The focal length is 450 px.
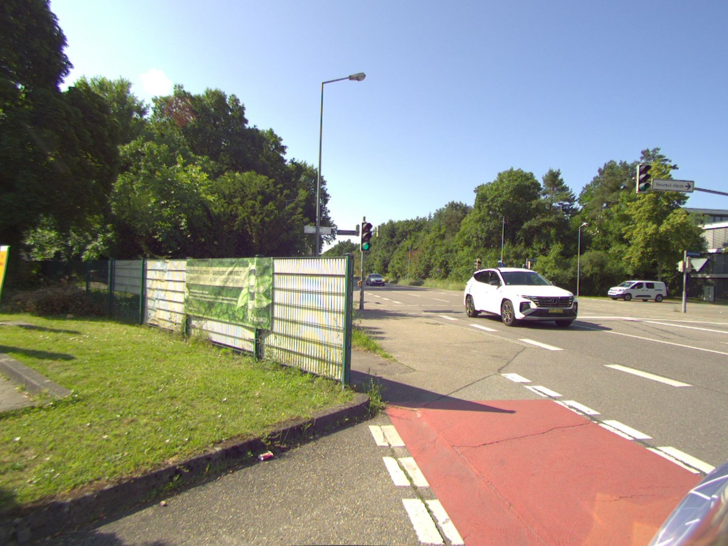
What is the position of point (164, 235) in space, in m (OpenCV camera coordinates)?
(-6.58, -1.20, 14.54)

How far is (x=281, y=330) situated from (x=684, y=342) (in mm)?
8746

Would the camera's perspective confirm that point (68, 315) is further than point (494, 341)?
Yes

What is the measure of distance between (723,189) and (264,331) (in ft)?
75.8

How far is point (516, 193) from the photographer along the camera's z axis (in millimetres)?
66087

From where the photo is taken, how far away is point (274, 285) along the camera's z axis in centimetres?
638

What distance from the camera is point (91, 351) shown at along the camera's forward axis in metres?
6.35

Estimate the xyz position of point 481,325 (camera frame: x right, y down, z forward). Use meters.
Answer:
(3.26, 1.40, 12.81)

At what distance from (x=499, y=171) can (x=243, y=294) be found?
63125 millimetres

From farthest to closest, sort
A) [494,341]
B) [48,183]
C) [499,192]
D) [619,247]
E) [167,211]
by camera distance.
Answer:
[499,192] → [619,247] → [167,211] → [48,183] → [494,341]

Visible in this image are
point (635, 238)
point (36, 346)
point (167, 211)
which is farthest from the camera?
point (635, 238)

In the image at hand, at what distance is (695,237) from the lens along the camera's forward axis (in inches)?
1770

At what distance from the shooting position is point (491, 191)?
200 feet

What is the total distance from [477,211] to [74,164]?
195 ft

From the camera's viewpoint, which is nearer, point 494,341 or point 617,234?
point 494,341

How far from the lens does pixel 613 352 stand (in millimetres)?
8469

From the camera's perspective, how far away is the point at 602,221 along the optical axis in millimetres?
60691

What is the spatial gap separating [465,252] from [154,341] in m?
58.8

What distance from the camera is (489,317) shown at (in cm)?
1505

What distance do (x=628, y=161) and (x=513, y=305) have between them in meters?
53.7

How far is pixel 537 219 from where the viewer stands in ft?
187

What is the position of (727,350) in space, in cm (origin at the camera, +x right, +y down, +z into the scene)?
(688, 140, 894)

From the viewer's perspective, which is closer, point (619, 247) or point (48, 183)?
point (48, 183)
